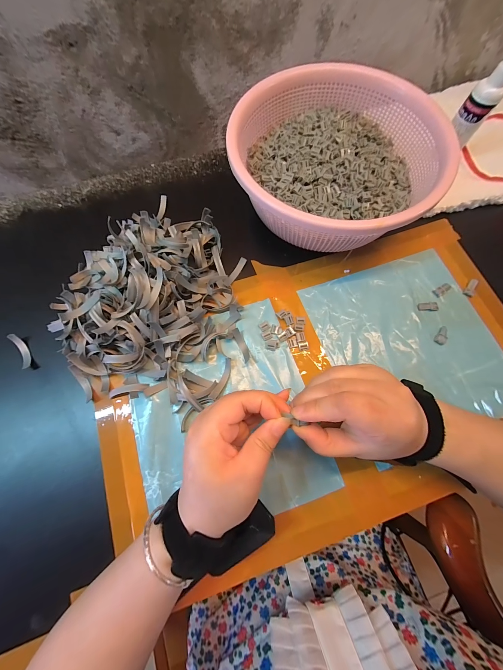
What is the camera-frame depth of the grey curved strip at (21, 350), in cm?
31.5
